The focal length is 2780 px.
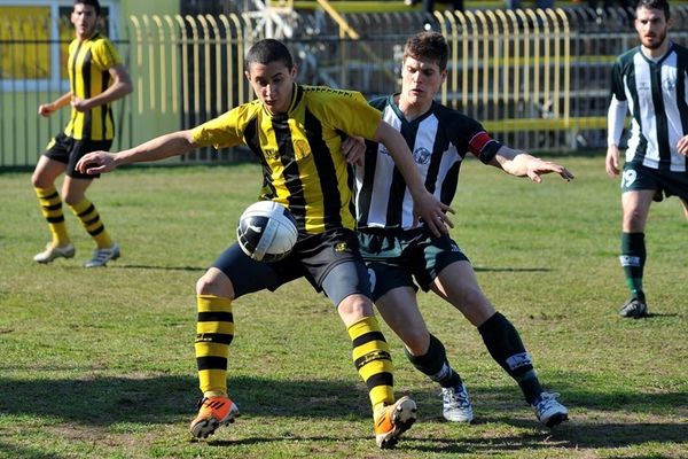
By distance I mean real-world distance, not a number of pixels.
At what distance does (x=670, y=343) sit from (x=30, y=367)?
4.07 meters

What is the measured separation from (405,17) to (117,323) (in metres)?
28.2

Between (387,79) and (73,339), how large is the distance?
97.8 feet

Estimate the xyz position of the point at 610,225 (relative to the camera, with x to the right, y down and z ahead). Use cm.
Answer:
(280, -4, 2919)

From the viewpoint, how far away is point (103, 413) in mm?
13109

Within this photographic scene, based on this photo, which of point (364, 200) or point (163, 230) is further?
point (163, 230)

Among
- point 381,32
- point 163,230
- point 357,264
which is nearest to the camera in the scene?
point 357,264

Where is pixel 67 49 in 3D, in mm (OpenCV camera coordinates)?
(-4458, -2889, 44719)

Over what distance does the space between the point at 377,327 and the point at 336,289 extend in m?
0.26

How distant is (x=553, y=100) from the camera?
46719 mm

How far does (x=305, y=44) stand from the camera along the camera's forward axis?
4616cm

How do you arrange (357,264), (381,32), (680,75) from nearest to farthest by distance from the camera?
1. (357,264)
2. (680,75)
3. (381,32)

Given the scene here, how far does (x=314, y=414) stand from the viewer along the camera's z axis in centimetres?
1316

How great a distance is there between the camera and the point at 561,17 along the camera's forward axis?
46.1 metres

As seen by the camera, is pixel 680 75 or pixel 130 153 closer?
pixel 130 153

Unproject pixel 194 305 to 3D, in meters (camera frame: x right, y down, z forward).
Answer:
(-1.07, 0.54, 19.78)

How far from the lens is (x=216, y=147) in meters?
12.8

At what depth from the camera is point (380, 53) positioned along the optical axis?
45.9 m

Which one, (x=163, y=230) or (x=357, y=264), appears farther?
(x=163, y=230)

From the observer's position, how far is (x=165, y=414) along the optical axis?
1307 centimetres

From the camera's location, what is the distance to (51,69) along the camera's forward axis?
4484cm

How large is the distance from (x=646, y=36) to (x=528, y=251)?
266 inches

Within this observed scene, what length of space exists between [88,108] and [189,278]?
1764 millimetres
